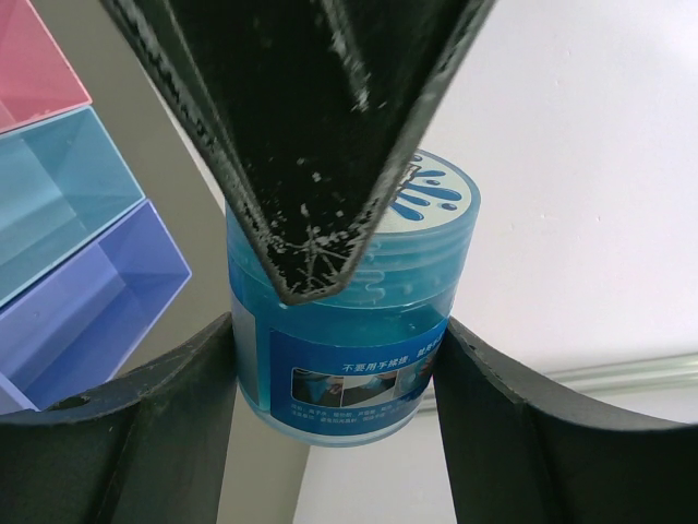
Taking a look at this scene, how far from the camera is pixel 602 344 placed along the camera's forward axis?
60.9cm

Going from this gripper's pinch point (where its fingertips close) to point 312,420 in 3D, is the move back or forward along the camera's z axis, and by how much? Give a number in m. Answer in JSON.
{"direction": "back", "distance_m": 0.038}

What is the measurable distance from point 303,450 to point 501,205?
1.422 ft

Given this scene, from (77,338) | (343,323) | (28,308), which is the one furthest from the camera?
(77,338)

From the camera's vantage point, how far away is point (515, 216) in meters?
0.518

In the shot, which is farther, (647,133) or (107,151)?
(647,133)

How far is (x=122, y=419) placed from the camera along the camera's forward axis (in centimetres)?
6.4

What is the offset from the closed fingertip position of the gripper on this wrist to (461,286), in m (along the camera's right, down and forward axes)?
(0.158, 0.008, 0.436)

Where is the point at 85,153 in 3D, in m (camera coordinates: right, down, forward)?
(-0.195, -0.083, 0.313)

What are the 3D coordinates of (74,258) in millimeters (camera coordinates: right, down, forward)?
(-169, -5, 262)

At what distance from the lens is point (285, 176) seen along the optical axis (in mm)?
65

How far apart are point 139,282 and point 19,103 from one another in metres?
0.157

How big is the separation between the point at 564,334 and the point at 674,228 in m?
0.194

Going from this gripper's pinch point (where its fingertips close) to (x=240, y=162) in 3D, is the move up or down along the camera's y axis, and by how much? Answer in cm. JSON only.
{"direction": "up", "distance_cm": 3.5}

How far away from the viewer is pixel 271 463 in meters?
0.533

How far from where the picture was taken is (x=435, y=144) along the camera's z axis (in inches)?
18.92

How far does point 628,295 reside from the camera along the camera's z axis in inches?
21.97

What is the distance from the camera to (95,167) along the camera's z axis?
1.045ft

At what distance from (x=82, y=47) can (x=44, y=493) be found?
462mm

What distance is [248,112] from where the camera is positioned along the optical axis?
0.059 meters

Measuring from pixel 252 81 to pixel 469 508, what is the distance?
0.102 metres

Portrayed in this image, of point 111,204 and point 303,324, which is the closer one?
point 303,324

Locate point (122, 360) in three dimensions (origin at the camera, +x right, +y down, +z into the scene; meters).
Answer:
(-0.149, 0.062, 0.278)

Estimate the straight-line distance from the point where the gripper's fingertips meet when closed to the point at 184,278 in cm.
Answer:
24.8

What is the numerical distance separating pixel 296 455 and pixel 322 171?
602 mm

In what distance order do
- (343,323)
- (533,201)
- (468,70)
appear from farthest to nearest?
(533,201)
(468,70)
(343,323)
